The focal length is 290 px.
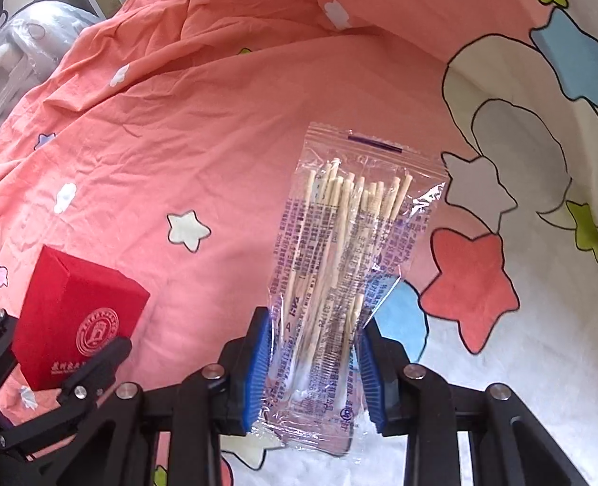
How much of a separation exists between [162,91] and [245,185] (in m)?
0.125

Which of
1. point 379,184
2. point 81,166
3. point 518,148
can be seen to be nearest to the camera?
point 379,184

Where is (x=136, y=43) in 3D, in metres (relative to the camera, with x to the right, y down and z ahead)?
(-0.181, -0.216, 0.227)

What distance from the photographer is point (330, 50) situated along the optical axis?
0.200m

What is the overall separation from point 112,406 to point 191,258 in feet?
0.437

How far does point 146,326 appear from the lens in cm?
17.5

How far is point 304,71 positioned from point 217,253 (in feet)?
0.503

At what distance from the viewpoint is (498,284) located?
0.535 ft

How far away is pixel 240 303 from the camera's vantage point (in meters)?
0.174

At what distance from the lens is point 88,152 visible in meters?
0.213

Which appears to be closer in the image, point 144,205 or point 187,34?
point 144,205

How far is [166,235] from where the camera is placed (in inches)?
7.45

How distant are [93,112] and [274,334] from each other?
0.272 meters

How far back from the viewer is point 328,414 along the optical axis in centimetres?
11.0

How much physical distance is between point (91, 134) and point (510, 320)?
38.2 cm

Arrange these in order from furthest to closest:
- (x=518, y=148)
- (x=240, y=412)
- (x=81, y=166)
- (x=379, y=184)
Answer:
(x=81, y=166) > (x=518, y=148) > (x=379, y=184) > (x=240, y=412)

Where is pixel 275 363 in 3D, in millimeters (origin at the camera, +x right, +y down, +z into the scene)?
(-10, 48, 108)

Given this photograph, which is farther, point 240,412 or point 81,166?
point 81,166

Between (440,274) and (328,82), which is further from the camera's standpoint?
(328,82)

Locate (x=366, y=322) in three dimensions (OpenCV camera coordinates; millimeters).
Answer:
(25, 30, 104)

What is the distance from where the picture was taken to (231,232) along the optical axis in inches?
7.29

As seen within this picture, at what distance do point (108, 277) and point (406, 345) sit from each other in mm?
173

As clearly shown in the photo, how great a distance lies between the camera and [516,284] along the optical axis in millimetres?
161
